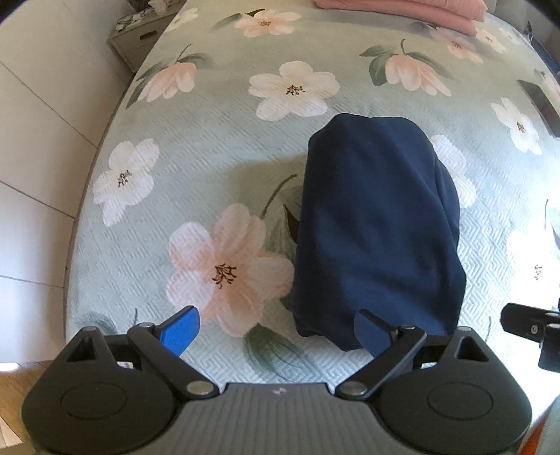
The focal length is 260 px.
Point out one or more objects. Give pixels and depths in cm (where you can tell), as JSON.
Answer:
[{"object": "grey bedside cabinet", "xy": [139, 38]}, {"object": "dark navy folded cloth garment", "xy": [378, 230], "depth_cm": 31.4}]

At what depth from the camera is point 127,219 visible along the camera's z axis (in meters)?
0.444

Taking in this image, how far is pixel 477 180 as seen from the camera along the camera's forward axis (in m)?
0.385

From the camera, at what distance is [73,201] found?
106.9 cm

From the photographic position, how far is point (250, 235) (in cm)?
40.8

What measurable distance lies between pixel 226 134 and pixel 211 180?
10.7 cm

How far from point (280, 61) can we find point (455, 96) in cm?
44.3

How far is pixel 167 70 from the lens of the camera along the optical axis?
57.1 centimetres

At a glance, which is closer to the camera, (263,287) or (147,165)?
(263,287)

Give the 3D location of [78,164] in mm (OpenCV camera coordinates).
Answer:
(-1095, -446, 1057)

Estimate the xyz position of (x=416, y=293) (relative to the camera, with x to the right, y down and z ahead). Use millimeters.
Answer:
(188, 65, 323)

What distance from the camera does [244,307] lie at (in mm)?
382

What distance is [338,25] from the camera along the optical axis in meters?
0.556

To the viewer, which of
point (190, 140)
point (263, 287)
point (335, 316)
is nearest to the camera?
point (335, 316)

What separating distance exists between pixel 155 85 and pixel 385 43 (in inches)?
25.52

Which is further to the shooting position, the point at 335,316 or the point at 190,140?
the point at 190,140

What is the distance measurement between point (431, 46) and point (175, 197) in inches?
32.10

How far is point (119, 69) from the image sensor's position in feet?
3.739
